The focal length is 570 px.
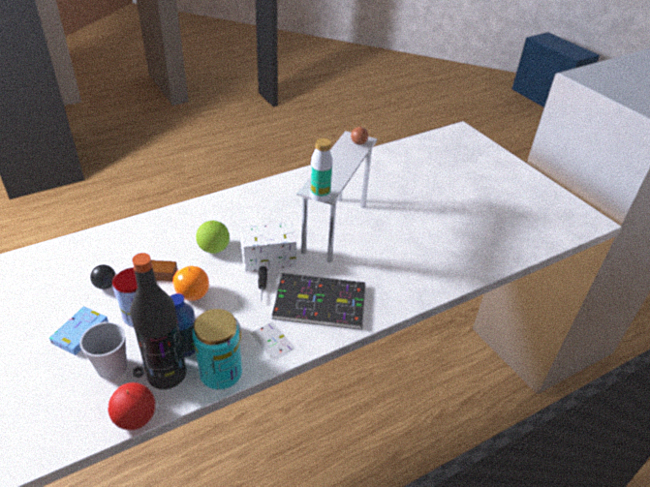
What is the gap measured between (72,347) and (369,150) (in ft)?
2.586

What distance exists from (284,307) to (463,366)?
3.765 ft

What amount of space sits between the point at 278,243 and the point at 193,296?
0.728 feet

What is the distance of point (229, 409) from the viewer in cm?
196.0

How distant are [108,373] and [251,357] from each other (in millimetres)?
272

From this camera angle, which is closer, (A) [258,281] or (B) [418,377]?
(A) [258,281]

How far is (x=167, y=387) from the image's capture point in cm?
106.6

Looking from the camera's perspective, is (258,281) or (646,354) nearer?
(646,354)

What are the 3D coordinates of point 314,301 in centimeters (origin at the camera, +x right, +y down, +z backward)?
(-2.4, 12.6, -124.2)

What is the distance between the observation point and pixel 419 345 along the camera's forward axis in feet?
7.271

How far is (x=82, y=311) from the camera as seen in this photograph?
1177 mm

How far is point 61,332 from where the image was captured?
1.132 meters

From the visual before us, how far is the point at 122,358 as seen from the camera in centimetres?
106.0

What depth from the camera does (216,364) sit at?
101.8cm

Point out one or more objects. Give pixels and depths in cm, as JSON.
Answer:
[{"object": "box", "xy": [75, 329], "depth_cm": 113.9}, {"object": "book", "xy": [320, 301], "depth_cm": 124.3}, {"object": "jar", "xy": [217, 349], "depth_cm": 99.1}, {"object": "card", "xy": [272, 341], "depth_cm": 116.9}]

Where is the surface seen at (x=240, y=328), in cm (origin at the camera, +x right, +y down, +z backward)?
(-17.1, 17.2, -115.2)

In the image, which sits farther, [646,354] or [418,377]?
[418,377]

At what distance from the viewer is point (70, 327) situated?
3.748 feet
